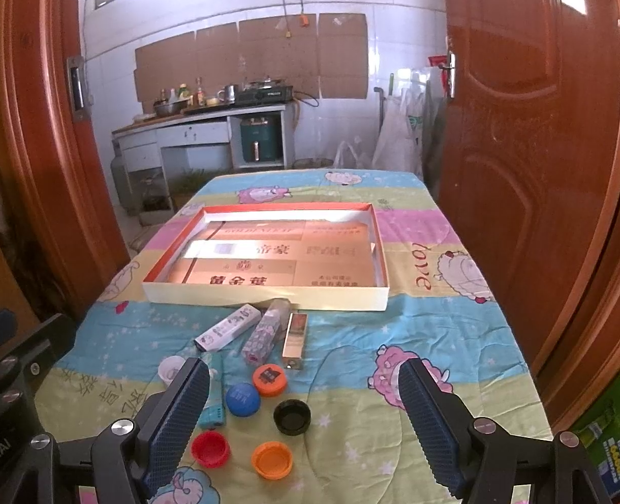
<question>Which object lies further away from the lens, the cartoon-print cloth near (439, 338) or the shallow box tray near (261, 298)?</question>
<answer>the shallow box tray</answer>
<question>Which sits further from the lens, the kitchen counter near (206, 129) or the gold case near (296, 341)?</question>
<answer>the kitchen counter</answer>
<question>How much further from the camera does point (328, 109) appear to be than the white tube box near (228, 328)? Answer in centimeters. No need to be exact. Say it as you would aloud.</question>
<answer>one hundred seventy-seven centimetres</answer>
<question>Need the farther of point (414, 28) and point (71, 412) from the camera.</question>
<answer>point (414, 28)</answer>
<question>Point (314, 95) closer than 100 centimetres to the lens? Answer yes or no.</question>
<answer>no</answer>
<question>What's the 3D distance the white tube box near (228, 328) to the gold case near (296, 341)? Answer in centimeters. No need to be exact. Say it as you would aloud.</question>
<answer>eight centimetres</answer>
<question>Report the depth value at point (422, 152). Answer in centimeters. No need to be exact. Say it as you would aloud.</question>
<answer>one hundred sixty-eight centimetres</answer>
